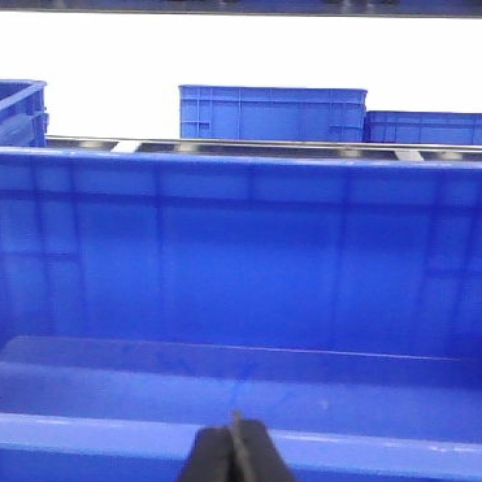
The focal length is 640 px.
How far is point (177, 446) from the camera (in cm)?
18.7
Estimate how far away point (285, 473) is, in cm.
9.3
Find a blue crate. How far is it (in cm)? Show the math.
Location: (253, 113)
Edges: (180, 111), (363, 115)
Size in pixels = sqrt((363 - 180)^2 + (115 - 111)^2) = 183 px
Real size ≈ 42.2 cm
Distance from the camera = focal length * real size / size in pixels = 640 * 42.2 / 183 = 147.6 cm
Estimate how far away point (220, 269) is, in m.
0.50
